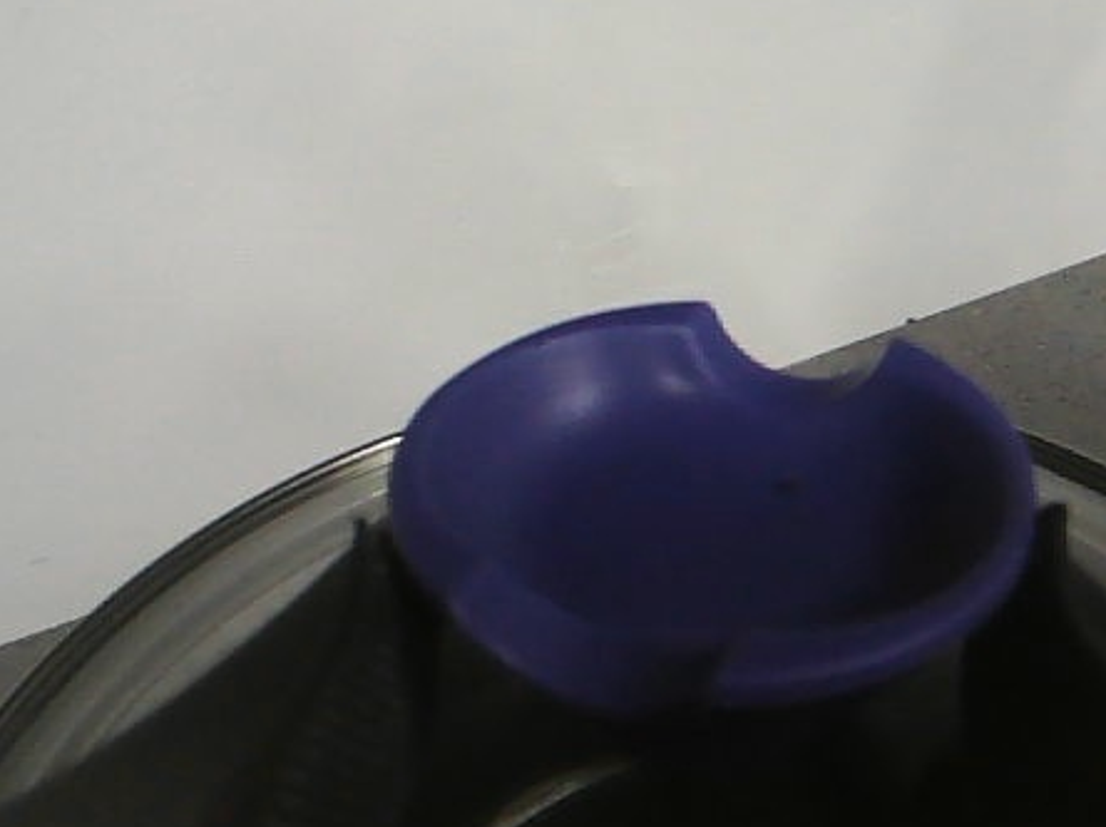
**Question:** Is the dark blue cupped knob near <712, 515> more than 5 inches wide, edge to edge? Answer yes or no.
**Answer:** No

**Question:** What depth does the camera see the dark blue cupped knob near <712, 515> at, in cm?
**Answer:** 11.7

